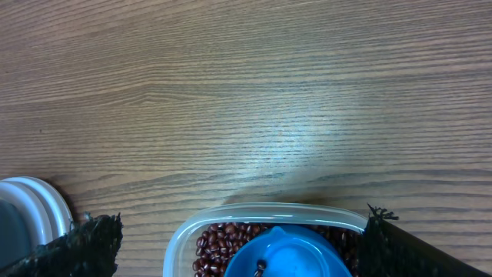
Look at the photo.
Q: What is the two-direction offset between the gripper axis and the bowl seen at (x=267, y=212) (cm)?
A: Right 1.5 cm, down 4.2 cm.
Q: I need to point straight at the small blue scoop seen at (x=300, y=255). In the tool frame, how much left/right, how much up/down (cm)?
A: Right 3.8 cm, down 7.3 cm.
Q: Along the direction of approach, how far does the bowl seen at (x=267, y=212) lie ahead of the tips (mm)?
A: 57 mm.
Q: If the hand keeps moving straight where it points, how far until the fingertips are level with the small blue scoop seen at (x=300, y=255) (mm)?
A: 50 mm.
